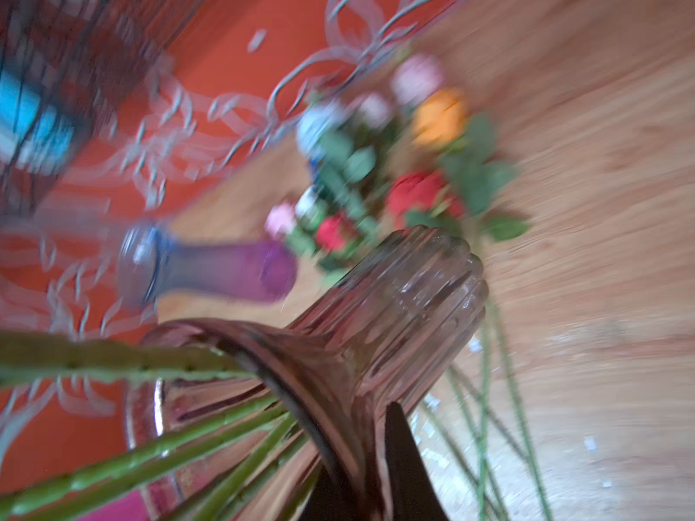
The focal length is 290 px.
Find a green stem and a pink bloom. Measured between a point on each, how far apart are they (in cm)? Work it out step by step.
Green stem: at (108, 467), depth ~ 6.3 cm
Pink bloom: at (418, 78), depth ~ 36.7 cm
Offset across the image ~ 27.3 cm
Depth offset = 36.7 - 6.3 = 30.4 cm
Total distance = sqrt(offset across the image**2 + depth offset**2) = sqrt(27.3**2 + 30.4**2) = 40.9 cm
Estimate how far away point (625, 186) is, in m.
0.30
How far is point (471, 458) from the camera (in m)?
0.34
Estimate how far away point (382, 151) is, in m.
0.42
